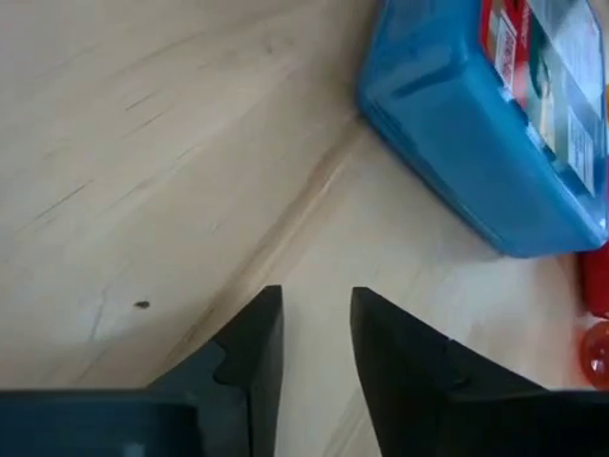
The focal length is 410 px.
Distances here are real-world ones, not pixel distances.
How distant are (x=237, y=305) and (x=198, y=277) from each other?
0.014 m

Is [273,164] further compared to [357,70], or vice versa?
[357,70]

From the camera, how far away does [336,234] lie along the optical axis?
0.139 m

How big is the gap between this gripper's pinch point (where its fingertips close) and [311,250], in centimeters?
2.5

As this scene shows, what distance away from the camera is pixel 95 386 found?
85 mm

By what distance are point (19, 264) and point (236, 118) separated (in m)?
0.068

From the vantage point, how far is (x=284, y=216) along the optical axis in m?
0.126

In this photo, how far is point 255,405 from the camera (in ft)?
0.203

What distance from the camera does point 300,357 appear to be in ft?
0.397

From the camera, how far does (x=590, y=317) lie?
0.272 meters

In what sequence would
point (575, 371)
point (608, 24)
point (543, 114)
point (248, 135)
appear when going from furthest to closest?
point (608, 24) > point (575, 371) > point (543, 114) > point (248, 135)

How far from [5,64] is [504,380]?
0.111m

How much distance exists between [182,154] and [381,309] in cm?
6.3

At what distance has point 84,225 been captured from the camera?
8.9 cm

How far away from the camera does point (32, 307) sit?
0.262 feet

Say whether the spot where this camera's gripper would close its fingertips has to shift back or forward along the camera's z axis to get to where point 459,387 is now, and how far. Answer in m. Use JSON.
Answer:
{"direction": "back", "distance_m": 0.051}

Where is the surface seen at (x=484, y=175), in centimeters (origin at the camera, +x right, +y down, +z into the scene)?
(6.7, -2.0, 15.7)

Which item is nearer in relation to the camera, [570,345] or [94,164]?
[94,164]

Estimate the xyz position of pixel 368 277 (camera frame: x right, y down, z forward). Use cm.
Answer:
(2.2, 1.7, 14.5)

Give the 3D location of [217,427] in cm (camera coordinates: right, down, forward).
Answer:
(-0.9, 2.0, 4.1)

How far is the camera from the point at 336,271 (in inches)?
5.35

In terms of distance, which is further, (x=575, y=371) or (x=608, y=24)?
(x=608, y=24)

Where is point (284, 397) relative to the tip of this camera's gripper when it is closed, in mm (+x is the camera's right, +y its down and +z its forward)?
(-9, 28, 6)

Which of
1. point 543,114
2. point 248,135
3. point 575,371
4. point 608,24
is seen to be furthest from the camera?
point 608,24

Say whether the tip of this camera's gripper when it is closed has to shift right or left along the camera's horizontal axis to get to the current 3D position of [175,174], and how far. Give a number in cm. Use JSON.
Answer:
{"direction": "left", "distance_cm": 3.7}

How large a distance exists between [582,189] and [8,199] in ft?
0.622

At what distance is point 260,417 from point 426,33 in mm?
122
